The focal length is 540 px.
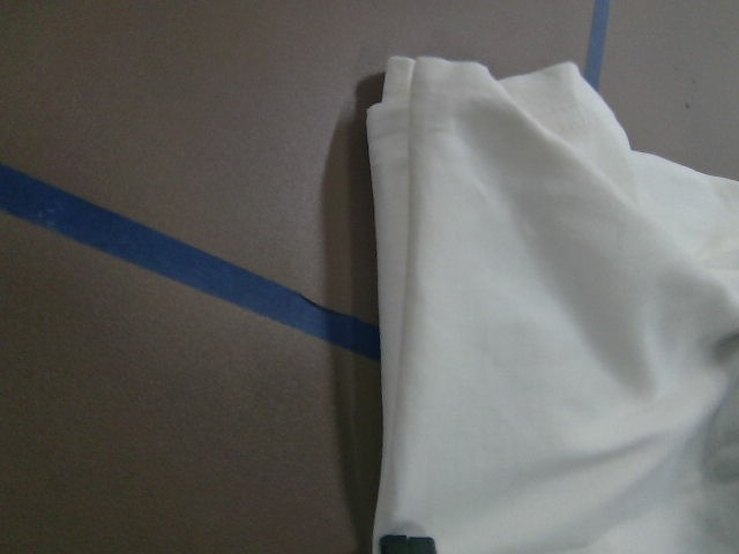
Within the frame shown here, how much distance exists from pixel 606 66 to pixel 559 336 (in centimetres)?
13.7

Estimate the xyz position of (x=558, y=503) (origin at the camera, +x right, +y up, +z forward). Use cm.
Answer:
(6.4, -7.6, 18.3)

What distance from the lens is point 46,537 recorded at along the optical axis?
118 mm

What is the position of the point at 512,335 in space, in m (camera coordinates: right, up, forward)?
(0.049, -0.019, 0.184)

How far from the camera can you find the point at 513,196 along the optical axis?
0.627ft

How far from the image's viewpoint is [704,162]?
0.281m

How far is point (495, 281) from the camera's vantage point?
184 mm

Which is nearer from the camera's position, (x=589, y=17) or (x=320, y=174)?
(x=320, y=174)

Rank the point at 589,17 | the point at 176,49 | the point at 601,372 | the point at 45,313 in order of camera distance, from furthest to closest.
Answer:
the point at 589,17
the point at 601,372
the point at 176,49
the point at 45,313

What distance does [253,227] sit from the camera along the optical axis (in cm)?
14.9

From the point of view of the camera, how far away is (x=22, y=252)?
0.123 m

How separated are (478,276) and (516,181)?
0.128 feet

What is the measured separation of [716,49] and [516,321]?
24.9 centimetres

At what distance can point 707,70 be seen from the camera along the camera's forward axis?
0.990 ft

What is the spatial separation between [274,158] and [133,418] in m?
0.079

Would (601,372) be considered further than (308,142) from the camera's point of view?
Yes

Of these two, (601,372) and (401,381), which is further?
(601,372)

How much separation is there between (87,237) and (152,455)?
56mm

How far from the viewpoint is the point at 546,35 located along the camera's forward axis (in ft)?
0.750

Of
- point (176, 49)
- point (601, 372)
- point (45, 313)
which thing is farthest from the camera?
point (601, 372)

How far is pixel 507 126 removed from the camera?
0.190 metres

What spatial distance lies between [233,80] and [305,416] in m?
0.098

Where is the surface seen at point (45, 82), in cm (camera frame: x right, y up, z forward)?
(-7.9, 4.8, 13.0)
